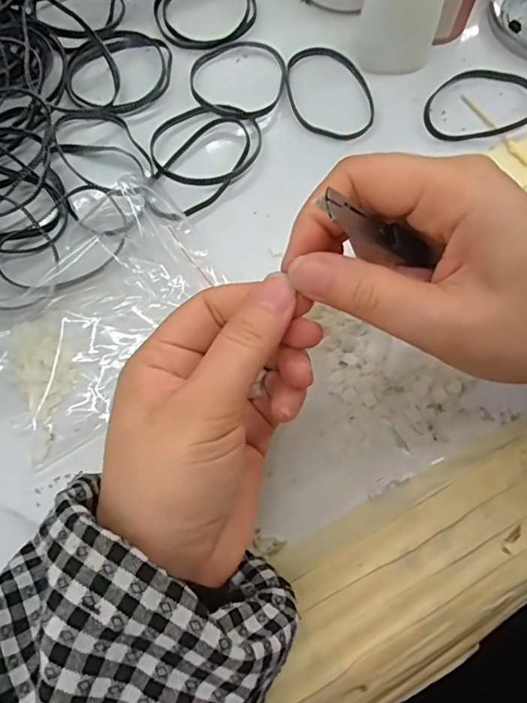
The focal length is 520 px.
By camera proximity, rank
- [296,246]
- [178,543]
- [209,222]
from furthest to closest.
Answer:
[209,222], [296,246], [178,543]

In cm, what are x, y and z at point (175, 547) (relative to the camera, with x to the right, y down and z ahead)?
(-2.8, 6.3, 16.7)

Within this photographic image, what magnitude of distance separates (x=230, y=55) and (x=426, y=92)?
0.122 metres

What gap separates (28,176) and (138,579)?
23.1 cm

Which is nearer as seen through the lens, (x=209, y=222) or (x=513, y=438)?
(x=513, y=438)

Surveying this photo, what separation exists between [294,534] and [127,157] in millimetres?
222

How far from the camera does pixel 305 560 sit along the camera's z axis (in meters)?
0.230

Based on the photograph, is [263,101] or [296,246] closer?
[296,246]

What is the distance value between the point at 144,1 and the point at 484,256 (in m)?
0.294

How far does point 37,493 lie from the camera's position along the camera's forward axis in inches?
9.55

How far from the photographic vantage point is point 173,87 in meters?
0.312

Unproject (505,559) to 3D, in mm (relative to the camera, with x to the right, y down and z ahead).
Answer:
(107, 92, 230)

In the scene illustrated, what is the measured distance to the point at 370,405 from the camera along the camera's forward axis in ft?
0.825

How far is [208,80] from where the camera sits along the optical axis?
31.6cm

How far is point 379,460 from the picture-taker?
246mm

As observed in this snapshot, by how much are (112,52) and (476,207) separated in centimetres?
26.9

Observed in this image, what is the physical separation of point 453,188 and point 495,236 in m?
0.021

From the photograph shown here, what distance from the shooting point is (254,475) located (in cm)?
21.3

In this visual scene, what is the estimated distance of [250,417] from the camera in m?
0.220

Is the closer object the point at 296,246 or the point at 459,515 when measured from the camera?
the point at 296,246

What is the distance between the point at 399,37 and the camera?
29.8 centimetres

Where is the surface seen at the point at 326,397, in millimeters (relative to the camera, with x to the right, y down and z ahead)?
(31, 23, 254)

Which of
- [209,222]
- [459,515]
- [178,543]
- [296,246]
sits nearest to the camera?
[178,543]
